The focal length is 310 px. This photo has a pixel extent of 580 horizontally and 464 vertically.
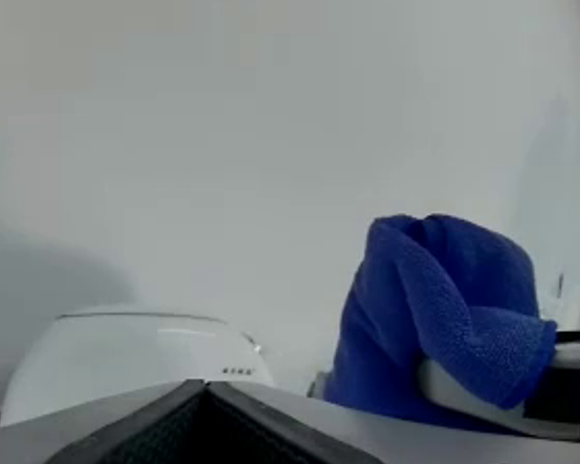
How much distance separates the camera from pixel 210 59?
55.6 cm

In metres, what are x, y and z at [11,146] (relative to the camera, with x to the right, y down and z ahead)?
(-0.498, -0.166, 0.413)

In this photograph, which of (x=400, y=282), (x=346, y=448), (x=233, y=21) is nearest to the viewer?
(x=346, y=448)

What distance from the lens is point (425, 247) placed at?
152 mm

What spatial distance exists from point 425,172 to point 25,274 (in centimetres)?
109.1

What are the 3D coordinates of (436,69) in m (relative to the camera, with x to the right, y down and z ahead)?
(0.445, -0.463, 0.871)

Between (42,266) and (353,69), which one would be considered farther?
(353,69)

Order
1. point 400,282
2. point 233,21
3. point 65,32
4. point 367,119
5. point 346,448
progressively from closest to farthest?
point 346,448, point 400,282, point 65,32, point 233,21, point 367,119

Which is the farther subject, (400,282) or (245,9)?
(245,9)

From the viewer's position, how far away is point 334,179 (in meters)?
0.792

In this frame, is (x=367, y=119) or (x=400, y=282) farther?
(x=367, y=119)

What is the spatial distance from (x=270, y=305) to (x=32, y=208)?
613mm

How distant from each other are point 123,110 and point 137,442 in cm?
58.8

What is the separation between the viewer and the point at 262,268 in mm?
764

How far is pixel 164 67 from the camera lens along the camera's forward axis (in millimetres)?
518

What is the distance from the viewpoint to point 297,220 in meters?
0.772

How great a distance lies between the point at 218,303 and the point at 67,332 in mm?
435

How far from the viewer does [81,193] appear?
19.96 inches

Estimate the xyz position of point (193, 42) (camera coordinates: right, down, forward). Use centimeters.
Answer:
(-16.7, -37.0, 53.0)

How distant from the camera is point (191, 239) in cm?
65.0

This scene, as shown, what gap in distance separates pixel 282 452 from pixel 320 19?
0.787 metres

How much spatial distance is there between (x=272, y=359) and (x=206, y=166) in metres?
0.599

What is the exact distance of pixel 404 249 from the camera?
0.147 m
